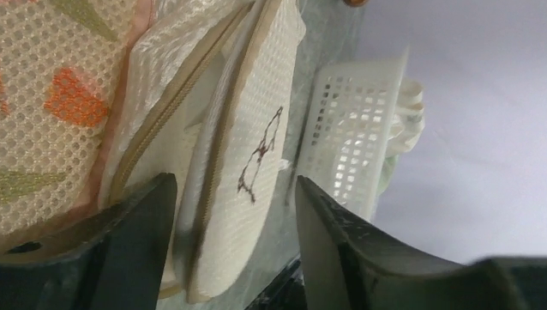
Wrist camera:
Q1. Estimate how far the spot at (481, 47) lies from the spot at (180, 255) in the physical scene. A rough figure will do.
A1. Estimated: 79 centimetres.

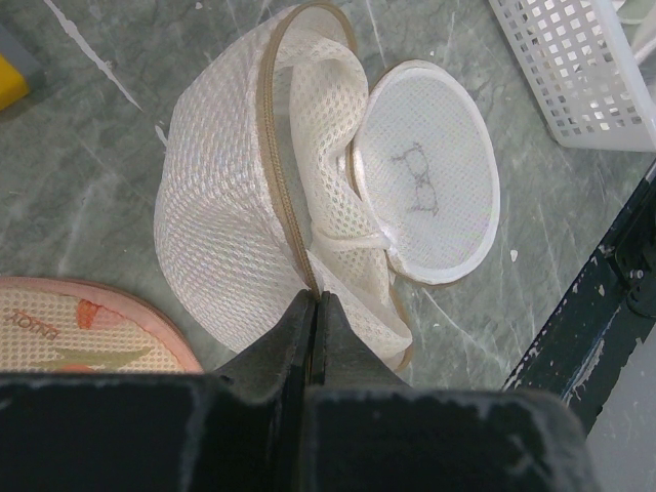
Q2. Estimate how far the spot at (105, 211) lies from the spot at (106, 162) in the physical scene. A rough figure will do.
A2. Estimated: 3 centimetres.

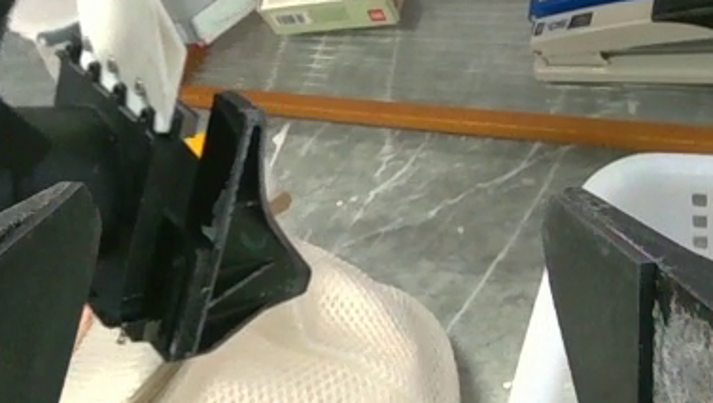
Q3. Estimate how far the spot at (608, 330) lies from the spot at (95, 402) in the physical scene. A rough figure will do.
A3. Estimated: 31 centimetres.

